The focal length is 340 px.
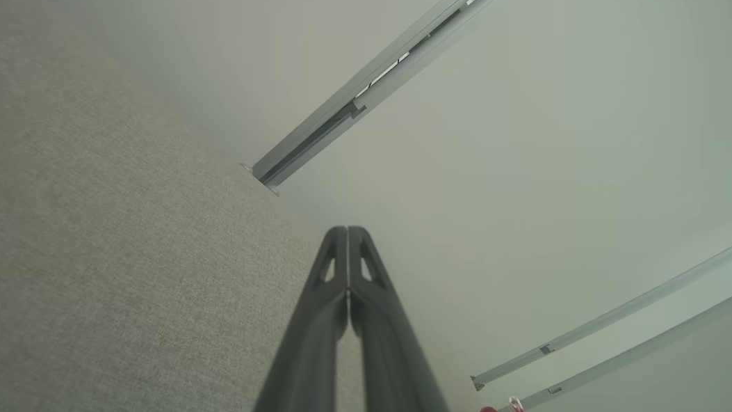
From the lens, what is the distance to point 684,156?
31.46 inches

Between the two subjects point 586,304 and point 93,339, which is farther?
point 586,304

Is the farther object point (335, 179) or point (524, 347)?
point (524, 347)

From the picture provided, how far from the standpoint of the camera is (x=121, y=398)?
149mm

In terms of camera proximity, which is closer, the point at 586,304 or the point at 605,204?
the point at 605,204

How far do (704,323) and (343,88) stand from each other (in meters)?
1.235

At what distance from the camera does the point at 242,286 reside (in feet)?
0.836

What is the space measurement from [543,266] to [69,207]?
3.354 ft

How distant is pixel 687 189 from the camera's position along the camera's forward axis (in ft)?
2.778

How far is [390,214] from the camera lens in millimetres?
821

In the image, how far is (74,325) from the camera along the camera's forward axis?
0.149 meters

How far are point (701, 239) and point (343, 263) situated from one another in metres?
1.262

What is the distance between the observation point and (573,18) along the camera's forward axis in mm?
629

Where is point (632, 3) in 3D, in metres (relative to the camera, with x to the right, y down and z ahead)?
(0.488, -0.372, 0.623)

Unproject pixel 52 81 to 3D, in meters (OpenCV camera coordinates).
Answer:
(-0.221, -0.088, 0.225)

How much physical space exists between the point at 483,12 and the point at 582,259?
2.312 feet

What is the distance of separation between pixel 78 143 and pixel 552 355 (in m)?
1.323

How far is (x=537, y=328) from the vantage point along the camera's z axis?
1088mm

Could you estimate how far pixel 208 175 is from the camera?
31.2cm

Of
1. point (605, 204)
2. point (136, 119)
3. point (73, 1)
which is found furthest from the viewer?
point (605, 204)

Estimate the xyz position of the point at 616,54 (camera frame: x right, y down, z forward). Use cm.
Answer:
(48.9, -29.5, 66.8)

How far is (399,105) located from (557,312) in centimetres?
83.0

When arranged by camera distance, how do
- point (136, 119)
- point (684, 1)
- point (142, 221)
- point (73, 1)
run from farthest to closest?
point (684, 1) → point (73, 1) → point (136, 119) → point (142, 221)
